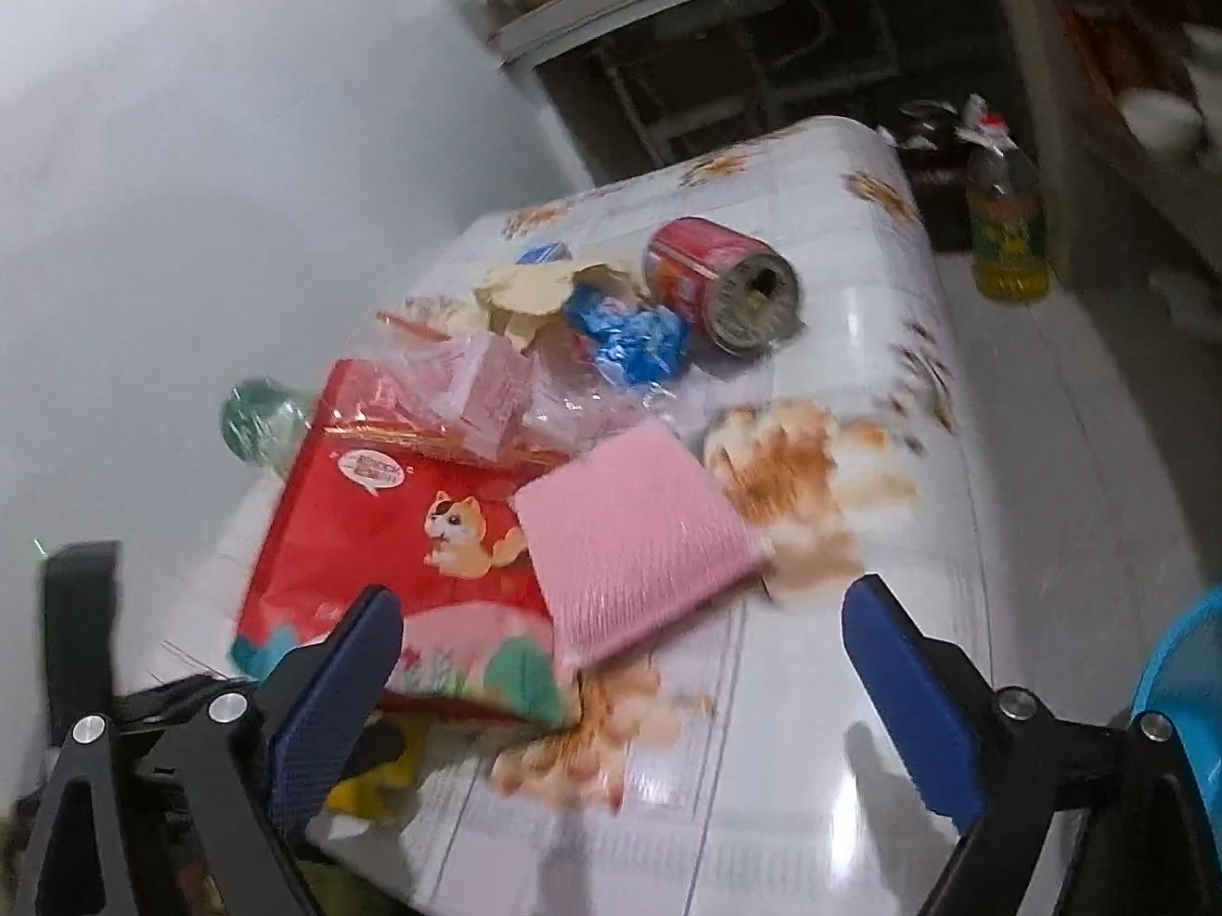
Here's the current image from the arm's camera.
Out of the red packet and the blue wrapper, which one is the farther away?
the blue wrapper
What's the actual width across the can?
roughly 5.9cm
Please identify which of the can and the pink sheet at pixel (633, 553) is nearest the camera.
the pink sheet
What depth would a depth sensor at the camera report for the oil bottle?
roughly 77.8cm
